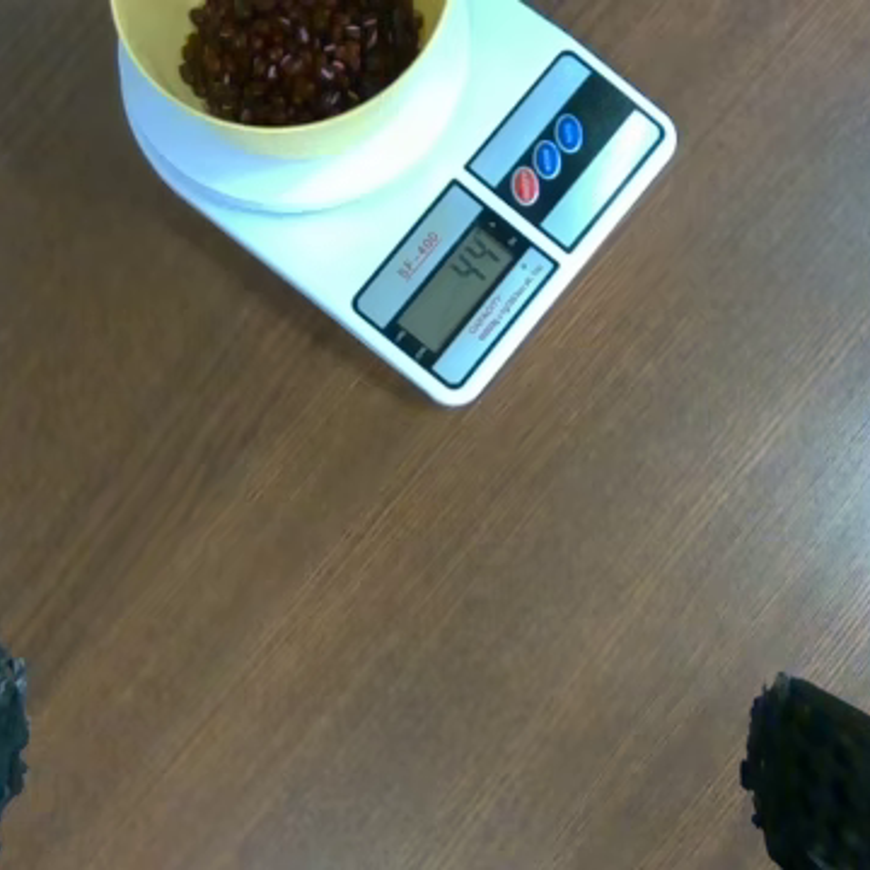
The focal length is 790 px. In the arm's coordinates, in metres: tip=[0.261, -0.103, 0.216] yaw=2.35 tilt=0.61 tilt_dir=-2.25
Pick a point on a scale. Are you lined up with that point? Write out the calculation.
Scale: pixel (433, 230)
Where the gripper would land if lowered vertically: (438, 603)
Offset right in the image ≈ -0.002 m
Offset up in the image ≈ 0.148 m
Image right, in the arm's axes = (cos(yaw), sin(yaw)) = (cos(2.35), sin(2.35)) = (-0.703, 0.711)
Image up, in the arm's axes = (-sin(yaw), cos(yaw)) = (-0.711, -0.703)
Move = offset right × image right + offset up × image up = -0.002 × (-0.703, 0.711) + 0.148 × (-0.711, -0.703) = (-0.104, -0.105) m
New position = tip + move = (0.261, -0.103) + (-0.104, -0.105) = (0.157, -0.208) m
Length of the move = √((-0.104)² + (-0.105)²) = 0.148 m
Lined up (within 0.02 m)? 0.148 ≥ 0.02, so no
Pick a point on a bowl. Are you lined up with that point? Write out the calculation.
Bowl: pixel (267, 141)
Where the gripper would land if lowered vertically: (438, 603)
Offset right in the image ≈ -0.058 m
Offset up in the image ≈ 0.160 m
Image right, in the arm's axes = (cos(yaw), sin(yaw)) = (cos(2.35), sin(2.35)) = (-0.703, 0.711)
Image up, in the arm's axes = (-sin(yaw), cos(yaw)) = (-0.711, -0.703)
Move = offset right × image right + offset up × image up = -0.058 × (-0.703, 0.711) + 0.160 × (-0.711, -0.703) = (-0.073, -0.154) m
New position = tip + move = (0.261, -0.103) + (-0.073, -0.154) = (0.188, -0.257) m
Length of the move = √((-0.073)² + (-0.154)²) = 0.170 m
Lined up (within 0.02 m)? 0.170 ≥ 0.02, so no
